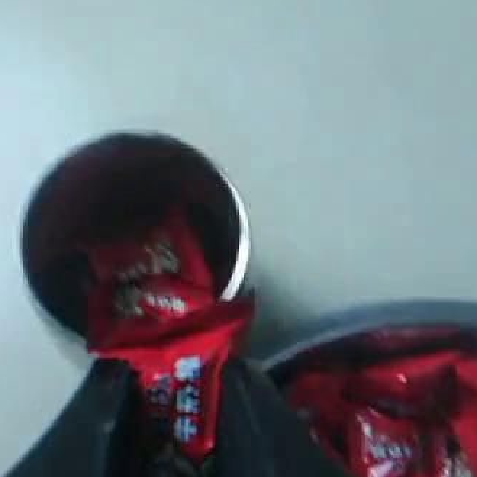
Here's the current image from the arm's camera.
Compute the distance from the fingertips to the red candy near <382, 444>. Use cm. 13.8 cm
